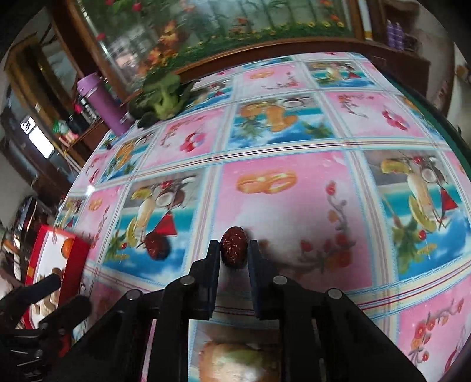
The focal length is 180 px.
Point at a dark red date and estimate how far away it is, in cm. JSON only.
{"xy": [234, 247], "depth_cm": 11.6}
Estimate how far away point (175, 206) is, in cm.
18.0
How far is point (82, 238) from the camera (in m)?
0.216
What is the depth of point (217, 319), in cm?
10.6
